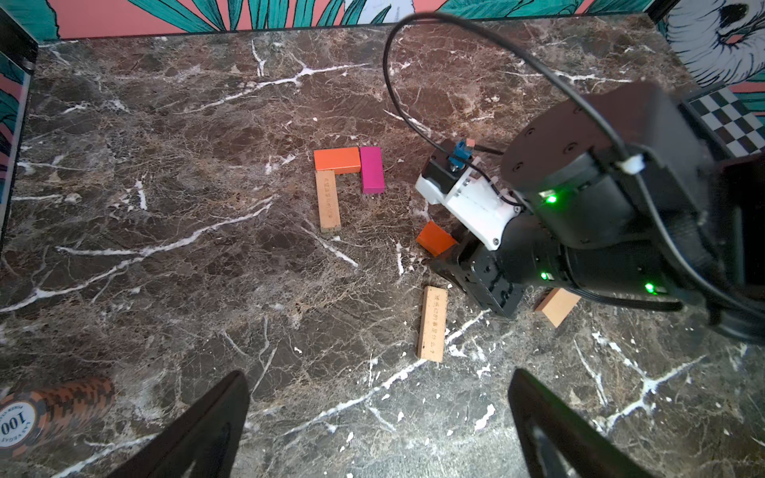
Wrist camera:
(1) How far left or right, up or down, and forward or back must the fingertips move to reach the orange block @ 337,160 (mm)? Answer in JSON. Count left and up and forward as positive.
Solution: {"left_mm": 51, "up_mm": 7, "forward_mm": 294}
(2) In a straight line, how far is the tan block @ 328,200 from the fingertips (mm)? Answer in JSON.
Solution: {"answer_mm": 261}
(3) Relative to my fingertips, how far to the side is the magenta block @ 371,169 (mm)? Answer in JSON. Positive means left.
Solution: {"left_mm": 6}
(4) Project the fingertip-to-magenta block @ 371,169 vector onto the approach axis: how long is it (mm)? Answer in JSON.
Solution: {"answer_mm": 291}
